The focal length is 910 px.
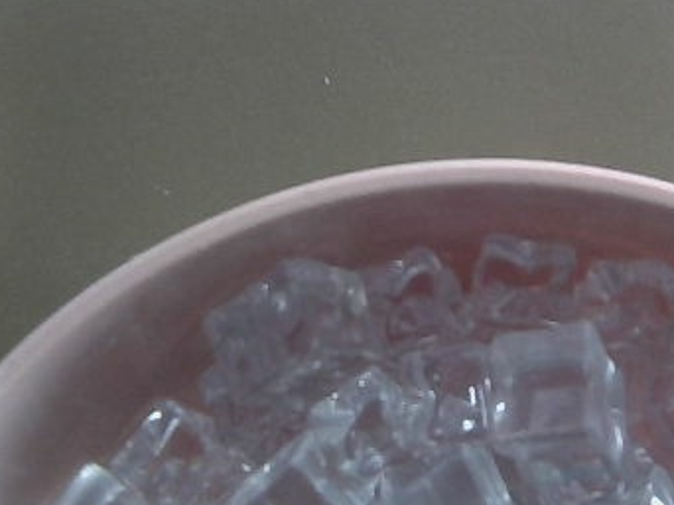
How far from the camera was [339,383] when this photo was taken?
0.581ft

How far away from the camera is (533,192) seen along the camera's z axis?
0.14 m

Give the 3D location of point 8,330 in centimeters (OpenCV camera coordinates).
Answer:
(-8.5, 2.0, 25.1)

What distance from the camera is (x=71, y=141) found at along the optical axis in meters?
0.24

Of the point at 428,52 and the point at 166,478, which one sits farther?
the point at 428,52

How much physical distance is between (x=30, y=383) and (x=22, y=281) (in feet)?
0.36

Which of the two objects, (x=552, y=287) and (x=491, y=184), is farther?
(x=552, y=287)

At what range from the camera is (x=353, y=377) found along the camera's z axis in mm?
177

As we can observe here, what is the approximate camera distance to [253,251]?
0.15 m

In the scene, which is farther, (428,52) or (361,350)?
(428,52)

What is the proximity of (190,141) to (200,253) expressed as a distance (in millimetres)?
107

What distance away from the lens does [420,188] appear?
13.4 cm

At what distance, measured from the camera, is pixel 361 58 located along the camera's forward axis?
233 millimetres

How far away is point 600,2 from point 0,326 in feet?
0.58

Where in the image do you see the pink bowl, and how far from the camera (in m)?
(491, 180), 0.134 m

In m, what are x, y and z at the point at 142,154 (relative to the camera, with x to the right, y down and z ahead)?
(-0.050, -0.026, 0.243)

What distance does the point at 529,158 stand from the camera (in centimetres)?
23.0

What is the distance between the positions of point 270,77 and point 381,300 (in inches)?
3.38
